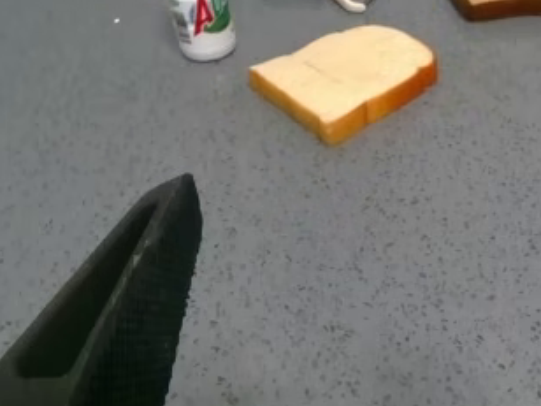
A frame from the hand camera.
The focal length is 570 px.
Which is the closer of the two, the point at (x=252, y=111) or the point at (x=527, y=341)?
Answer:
The point at (x=527, y=341)
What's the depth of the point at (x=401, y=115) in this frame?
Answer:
16.9 in
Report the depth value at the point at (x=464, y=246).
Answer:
12.9 in
